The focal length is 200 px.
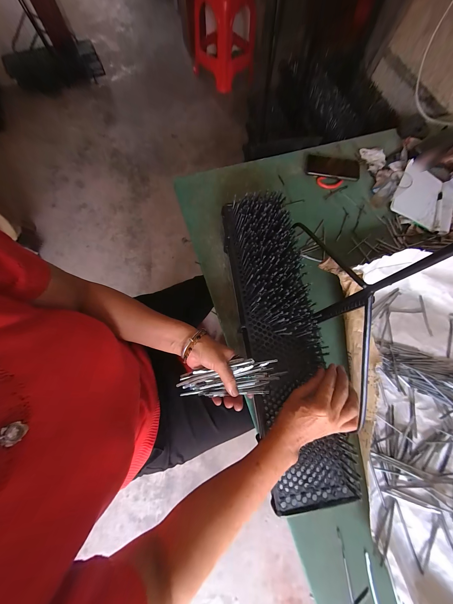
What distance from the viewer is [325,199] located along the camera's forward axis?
0.61m

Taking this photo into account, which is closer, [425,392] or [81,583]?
[81,583]

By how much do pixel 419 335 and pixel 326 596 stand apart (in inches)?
21.68

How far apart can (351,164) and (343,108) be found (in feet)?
1.70

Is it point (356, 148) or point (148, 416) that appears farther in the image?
point (356, 148)

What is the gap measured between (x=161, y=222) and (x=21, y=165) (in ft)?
3.76

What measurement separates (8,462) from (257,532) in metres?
1.16

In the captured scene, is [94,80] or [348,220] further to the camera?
[94,80]

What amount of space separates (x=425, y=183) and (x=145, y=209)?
137.6cm

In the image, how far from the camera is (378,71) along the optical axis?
0.97 metres

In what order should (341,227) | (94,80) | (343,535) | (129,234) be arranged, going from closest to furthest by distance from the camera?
(343,535)
(341,227)
(129,234)
(94,80)

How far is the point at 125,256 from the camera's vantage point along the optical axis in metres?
1.22

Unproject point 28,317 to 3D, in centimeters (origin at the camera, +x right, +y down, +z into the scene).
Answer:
(-20.8, 1.6, 20.9)

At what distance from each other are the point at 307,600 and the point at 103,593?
1.22 m

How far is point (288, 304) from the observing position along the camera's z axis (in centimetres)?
37.0

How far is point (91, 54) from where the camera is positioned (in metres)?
1.63

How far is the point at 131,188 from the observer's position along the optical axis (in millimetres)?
1334

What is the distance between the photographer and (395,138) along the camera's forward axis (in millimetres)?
666

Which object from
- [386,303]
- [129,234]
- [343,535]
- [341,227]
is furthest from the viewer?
[129,234]

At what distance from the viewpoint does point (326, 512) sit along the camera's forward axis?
38.6cm

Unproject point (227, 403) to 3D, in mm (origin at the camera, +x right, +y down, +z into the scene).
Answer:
(1, 163, 317)

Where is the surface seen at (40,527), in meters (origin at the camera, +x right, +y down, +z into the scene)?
(-0.145, 0.175, 0.154)

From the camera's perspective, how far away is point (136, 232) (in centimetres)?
129.2
